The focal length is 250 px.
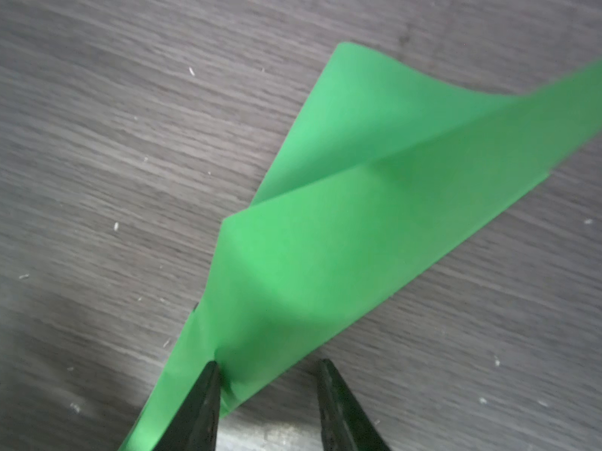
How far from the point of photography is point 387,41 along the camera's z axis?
9.8cm

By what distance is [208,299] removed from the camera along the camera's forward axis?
0.301 ft

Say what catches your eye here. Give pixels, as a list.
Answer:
- green paper (319,254)

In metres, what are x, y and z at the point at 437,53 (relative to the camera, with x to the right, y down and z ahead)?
(0.049, -0.059, 0.099)

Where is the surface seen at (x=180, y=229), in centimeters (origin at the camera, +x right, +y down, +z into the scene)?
(-4.7, 0.1, 9.3)

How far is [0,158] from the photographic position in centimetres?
8.8

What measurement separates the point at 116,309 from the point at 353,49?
0.129m

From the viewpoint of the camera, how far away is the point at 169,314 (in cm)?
9.3

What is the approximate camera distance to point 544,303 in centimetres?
10.3

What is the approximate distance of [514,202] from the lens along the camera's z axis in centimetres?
10.2

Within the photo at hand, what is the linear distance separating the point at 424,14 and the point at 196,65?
8.6 cm

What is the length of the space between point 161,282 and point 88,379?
0.156ft

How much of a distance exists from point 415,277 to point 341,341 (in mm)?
36

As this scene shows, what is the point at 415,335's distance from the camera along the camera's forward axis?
0.327ft

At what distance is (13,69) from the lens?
88mm
